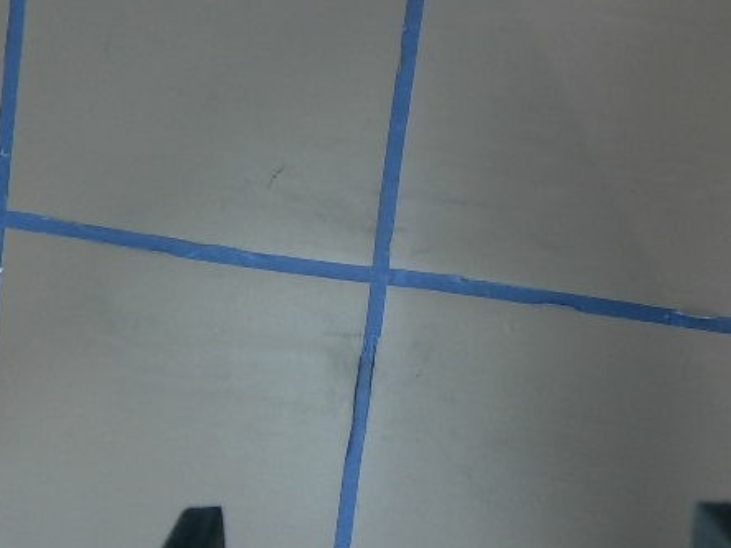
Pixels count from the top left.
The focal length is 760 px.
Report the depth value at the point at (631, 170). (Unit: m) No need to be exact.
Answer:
0.43 m
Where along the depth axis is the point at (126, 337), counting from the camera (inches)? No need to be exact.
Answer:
19 in
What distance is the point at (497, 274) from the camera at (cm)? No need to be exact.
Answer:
45 cm
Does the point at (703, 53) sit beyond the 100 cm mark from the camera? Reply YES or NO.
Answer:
NO
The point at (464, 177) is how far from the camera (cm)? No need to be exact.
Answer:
44 cm
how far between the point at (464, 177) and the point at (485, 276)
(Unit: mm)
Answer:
60 mm
